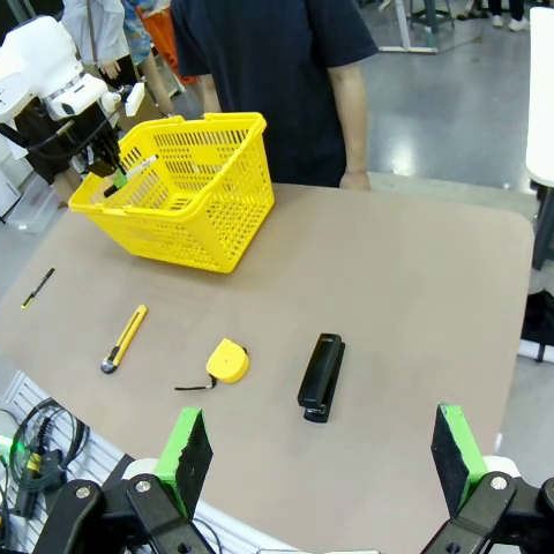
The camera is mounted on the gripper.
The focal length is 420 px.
If you resized a life-size image of the black stapler to match the actual dimensions of the basket at (x=192, y=210), would you be shrinking it?
No.
If the basket at (x=192, y=210) were dragged vertically to the bottom of the photo, would the bottom-left quarter contain it?
Yes.
